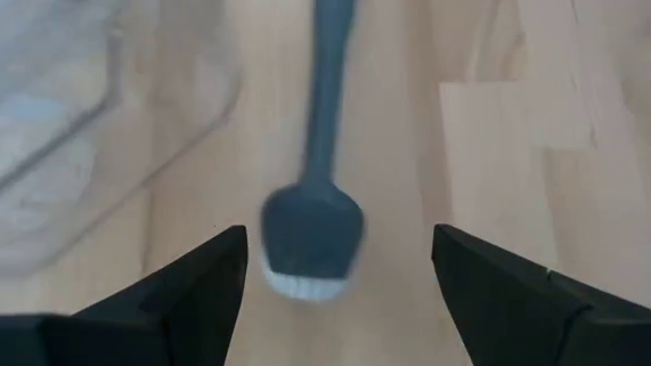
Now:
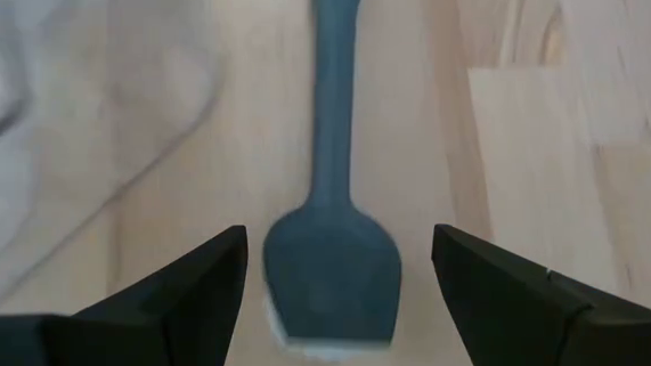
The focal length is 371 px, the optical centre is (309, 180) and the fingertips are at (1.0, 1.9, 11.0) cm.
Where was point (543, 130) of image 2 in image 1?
[501, 134]
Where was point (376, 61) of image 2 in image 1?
[364, 74]
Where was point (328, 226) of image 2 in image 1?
[313, 199]
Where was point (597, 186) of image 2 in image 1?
[546, 182]
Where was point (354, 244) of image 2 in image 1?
[332, 215]
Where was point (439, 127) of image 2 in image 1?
[413, 129]
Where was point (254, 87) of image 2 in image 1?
[264, 92]
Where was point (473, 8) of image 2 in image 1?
[448, 32]
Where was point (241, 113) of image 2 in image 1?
[252, 113]
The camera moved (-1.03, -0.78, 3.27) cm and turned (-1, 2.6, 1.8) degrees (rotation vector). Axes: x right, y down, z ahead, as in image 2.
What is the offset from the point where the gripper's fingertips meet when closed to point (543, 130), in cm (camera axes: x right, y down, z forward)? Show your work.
In image 1: (501, 134)
Lens distortion: small
Without the rotation = (501, 134) rotated by (1, -2.6, -1.8) degrees = (479, 123)
Shift in x = 479 - 543 = -64 px
Pixels from centre = 479 - 309 = 170 px
Depth = (focal length * move right - pixels from centre * move ahead) / shift = (371 * (-1.03) - 170 * 3.27) / (-64) = (-382.13 - 555.9) / (-64) = -938.03 / (-64) = 14.7 cm
Right of the camera = (x - centre x) * depth / focal length = (543 - 309) * 14.7 / 371 = 9.3 cm
Down from the camera = (y - centre y) * depth / focal length = (130 - 180) * 14.7 / 371 = -2.0 cm
From the fingertips = (right, down, depth) - fingertips = (9.3, -2.0, 14.7) - (1.0, 1.9, 11.0) = (8.3, -3.9, 3.7) cm
Would closing now pinch that exact spot? no
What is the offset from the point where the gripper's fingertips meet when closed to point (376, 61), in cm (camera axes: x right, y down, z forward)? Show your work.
In image 1: (364, 74)
Lens distortion: small
Without the rotation = (364, 74) rotated by (1, -2.6, -1.8) degrees = (344, 66)
Shift in x = 344 - 376 = -32 px
Pixels from centre = 344 - 309 = 35 px
Depth = (focal length * move right - pixels from centre * move ahead) / shift = (371 * (-1.03) - 35 * 3.27) / (-32) = (-382.13 - 114.45) / (-32) = -496.58 / (-32) = 15.5 cm
Right of the camera = (x - centre x) * depth / focal length = (376 - 309) * 15.5 / 371 = 2.8 cm
Down from the camera = (y - centre y) * depth / focal length = (61 - 180) * 15.5 / 371 = -5.0 cm
From the fingertips = (right, down, depth) - fingertips = (2.8, -5.0, 15.5) - (1.0, 1.9, 11.0) = (1.8, -6.9, 4.5) cm
Would closing now pinch that exact spot? no
